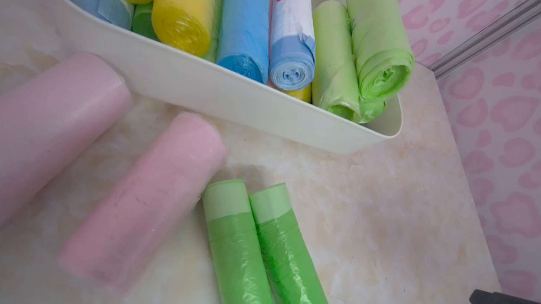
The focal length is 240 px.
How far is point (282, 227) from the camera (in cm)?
21.3
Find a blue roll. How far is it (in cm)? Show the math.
Pixel: (245, 27)
Edges: (221, 26), (269, 27)
Apparent size = sqrt((269 - 221)^2 + (27 - 26)^2) = 48 px
True size: about 4.2 cm
Depth = focal length * true size / apparent size = 240 * 4.2 / 48 = 21.0 cm
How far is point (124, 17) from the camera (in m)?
0.195
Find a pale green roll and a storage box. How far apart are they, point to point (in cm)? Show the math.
Pale green roll: pixel (335, 83), depth: about 23.3 cm
Storage box: pixel (166, 74), depth: about 18.3 cm
Offset across the image: about 14.4 cm
Depth offset = 23.3 - 18.3 = 5.0 cm
Distance = sqrt(offset across the image^2 + depth offset^2) = sqrt(14.4^2 + 5.0^2) = 15.2 cm
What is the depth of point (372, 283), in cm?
30.5
